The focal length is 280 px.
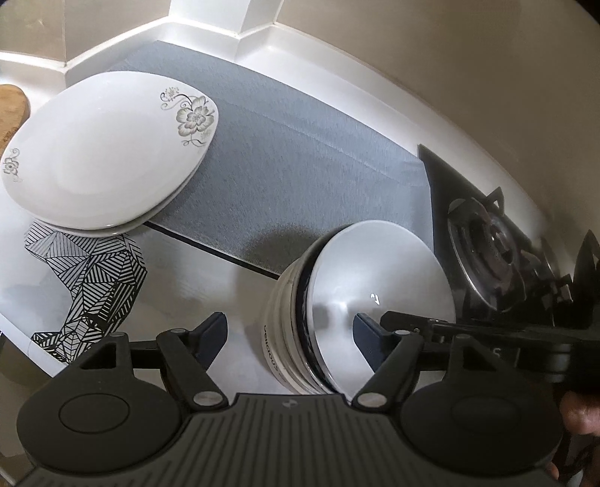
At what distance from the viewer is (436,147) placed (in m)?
0.502

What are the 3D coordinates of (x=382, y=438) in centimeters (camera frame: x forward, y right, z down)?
(4.7, 1.8, 4.0)

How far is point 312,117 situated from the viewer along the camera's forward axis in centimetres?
37.3

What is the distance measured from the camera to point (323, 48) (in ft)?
1.470

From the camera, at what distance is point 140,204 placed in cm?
18.1

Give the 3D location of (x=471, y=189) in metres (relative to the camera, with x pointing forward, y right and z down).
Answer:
(0.477, 0.358, -0.119)

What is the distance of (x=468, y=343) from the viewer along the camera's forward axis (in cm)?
7.8

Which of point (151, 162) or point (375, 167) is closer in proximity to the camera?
point (151, 162)

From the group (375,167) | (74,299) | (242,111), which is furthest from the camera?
(375,167)

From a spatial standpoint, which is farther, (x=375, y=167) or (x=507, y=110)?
(x=507, y=110)

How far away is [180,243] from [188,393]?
0.615ft

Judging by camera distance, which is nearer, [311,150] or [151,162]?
[151,162]

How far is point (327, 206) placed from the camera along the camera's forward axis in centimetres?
30.5

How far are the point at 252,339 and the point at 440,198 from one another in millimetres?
366

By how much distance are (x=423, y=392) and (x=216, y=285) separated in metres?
0.192

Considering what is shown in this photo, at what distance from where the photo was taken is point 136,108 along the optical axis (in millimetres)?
248

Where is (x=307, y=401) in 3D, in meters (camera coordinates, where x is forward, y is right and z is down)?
(0.060, 0.003, 0.037)

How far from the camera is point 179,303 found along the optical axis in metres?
0.206

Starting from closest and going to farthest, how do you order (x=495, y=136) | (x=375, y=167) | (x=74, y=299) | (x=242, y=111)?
(x=74, y=299), (x=242, y=111), (x=375, y=167), (x=495, y=136)

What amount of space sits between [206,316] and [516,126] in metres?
0.686

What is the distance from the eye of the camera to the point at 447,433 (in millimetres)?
44

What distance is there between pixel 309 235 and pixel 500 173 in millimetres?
559

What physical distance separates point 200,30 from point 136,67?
0.453ft
